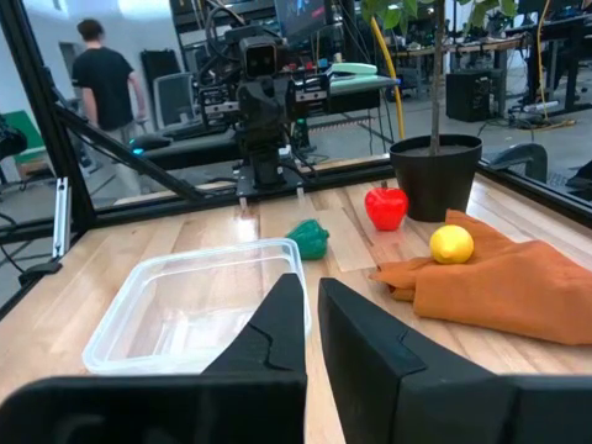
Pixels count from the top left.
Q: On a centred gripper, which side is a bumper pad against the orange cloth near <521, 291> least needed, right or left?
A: Left.
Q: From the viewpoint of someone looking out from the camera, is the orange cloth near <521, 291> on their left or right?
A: Right.
